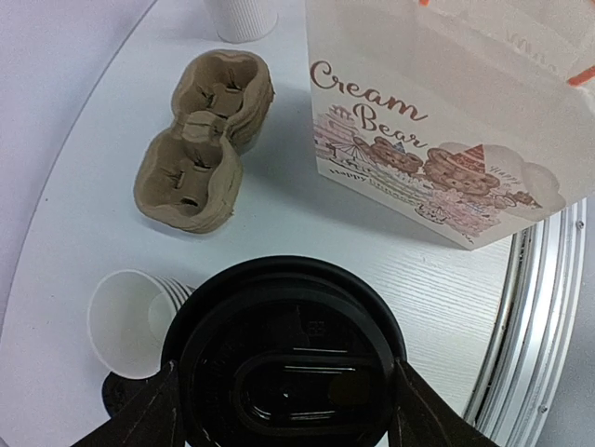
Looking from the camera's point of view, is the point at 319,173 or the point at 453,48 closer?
the point at 453,48

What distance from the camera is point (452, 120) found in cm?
16.1

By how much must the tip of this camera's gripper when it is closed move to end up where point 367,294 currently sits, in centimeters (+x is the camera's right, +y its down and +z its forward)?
(2.6, -2.8, 0.5)

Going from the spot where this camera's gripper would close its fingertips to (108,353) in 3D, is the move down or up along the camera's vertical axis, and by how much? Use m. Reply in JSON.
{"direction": "down", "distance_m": 0.057}

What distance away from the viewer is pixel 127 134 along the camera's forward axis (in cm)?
43.4

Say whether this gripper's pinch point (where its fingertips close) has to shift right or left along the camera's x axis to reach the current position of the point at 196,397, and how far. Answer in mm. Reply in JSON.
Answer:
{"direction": "left", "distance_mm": 28}

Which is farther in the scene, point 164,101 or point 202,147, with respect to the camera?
point 164,101

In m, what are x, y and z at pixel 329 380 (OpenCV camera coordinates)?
(0.012, 0.049, 0.087)

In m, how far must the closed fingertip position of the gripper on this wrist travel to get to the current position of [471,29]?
0.15

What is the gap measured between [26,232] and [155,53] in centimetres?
39.7

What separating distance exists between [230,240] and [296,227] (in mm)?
80

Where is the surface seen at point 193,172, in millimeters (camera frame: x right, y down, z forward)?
(-109, -52, 349)

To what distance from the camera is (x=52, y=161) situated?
460 mm

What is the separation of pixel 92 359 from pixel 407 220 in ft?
1.50

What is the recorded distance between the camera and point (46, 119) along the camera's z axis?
42.1 cm

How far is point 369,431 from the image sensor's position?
0.08 metres

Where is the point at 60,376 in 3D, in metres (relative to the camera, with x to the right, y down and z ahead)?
(-0.348, 0.241, 0.354)

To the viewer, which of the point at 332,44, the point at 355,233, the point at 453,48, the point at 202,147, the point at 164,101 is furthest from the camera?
the point at 164,101

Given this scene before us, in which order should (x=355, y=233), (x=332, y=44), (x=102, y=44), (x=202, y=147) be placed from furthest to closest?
(x=102, y=44) > (x=355, y=233) > (x=202, y=147) > (x=332, y=44)

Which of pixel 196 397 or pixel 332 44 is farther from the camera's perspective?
pixel 332 44

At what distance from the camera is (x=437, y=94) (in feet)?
0.49

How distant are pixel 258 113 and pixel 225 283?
0.27 meters

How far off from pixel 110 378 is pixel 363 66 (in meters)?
0.40

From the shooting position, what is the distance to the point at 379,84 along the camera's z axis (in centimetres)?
17.0

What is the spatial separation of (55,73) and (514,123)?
62.0 cm

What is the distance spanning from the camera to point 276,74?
0.42 m

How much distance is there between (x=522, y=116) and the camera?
124 millimetres
